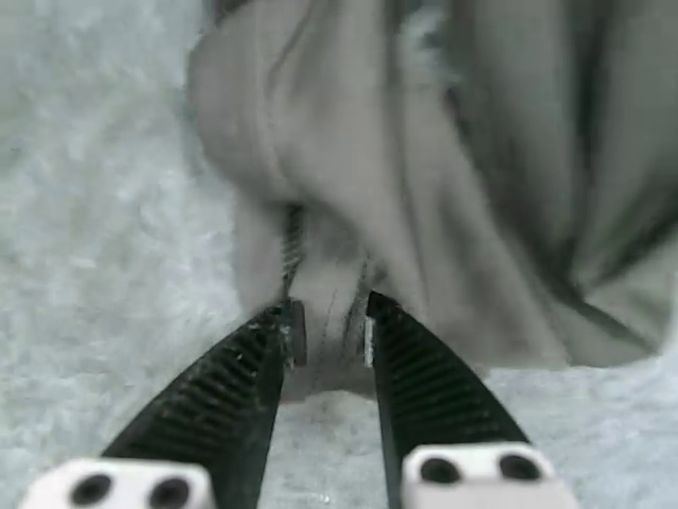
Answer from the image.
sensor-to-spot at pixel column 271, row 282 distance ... 5 in
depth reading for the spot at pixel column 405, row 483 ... 3 in
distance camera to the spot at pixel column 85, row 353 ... 5 in
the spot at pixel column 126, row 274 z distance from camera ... 5 in
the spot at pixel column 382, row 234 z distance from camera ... 5 in
